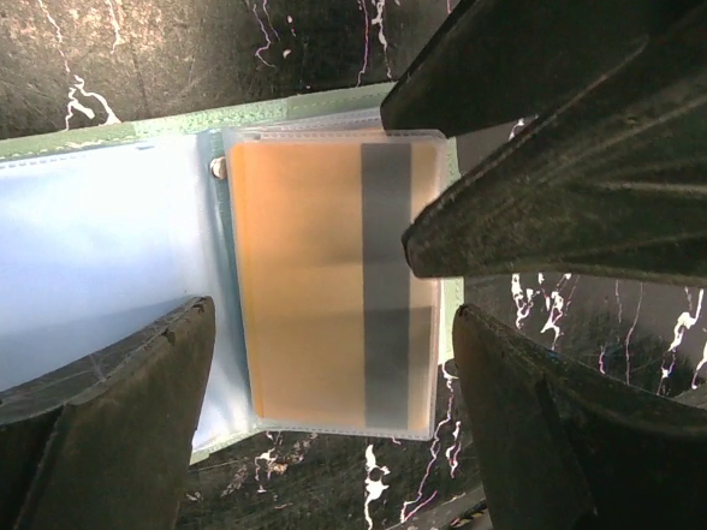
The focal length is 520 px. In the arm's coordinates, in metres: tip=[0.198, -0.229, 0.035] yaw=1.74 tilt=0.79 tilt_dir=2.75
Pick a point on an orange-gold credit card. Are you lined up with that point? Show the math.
Orange-gold credit card: pixel (328, 195)
Where the gripper would land, going straight down: (330, 313)
Error right in the picture ~ -0.003 m
Error up in the picture ~ 0.035 m
Picture right, in the arm's axes = (cos(yaw), sin(yaw)) = (cos(1.74), sin(1.74)) = (-0.168, 0.986)
Picture up, in the arm's axes = (-sin(yaw), cos(yaw)) = (-0.986, -0.168)
Move = error right * picture right + error up * picture up = -0.003 * (-0.168, 0.986) + 0.035 * (-0.986, -0.168) = (-0.034, -0.009) m
Goal = tip + move = (0.198, -0.229) + (-0.034, -0.009) = (0.164, -0.238) m
Length of the move = sqrt((-0.034)**2 + (-0.009)**2) = 0.035 m
Lined up (within 0.02 m)? 0.035 >= 0.02, so no
